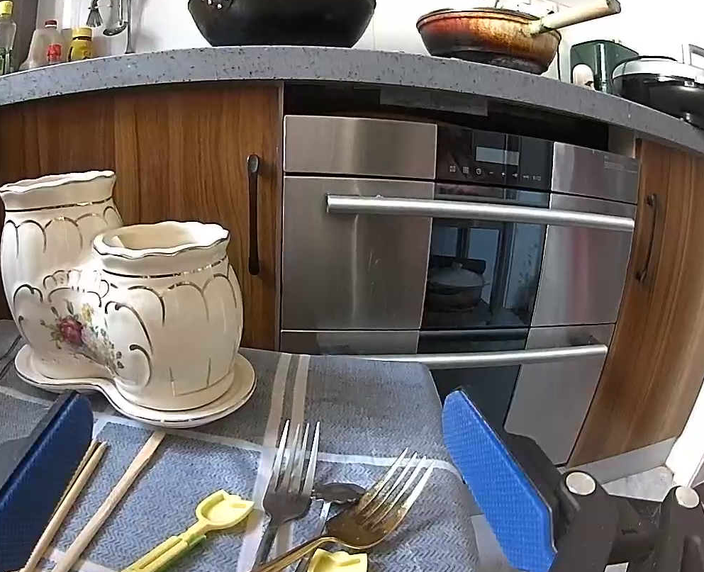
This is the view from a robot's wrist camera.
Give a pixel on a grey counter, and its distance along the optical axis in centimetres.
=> (269, 69), 46 centimetres
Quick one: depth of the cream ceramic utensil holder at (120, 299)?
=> 20 centimetres
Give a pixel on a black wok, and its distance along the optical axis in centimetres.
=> (283, 8), 61 centimetres
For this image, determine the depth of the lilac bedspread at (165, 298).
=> I can't see the lilac bedspread here.
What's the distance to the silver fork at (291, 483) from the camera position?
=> 22 centimetres
